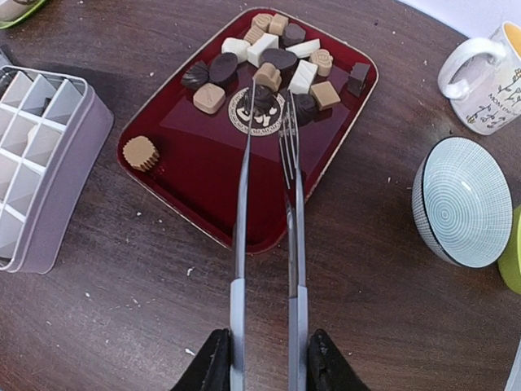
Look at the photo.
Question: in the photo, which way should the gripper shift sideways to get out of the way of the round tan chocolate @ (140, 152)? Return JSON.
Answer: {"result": "right"}

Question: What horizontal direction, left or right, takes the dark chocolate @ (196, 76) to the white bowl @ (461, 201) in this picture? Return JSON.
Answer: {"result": "right"}

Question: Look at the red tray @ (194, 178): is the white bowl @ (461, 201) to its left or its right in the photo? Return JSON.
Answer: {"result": "right"}

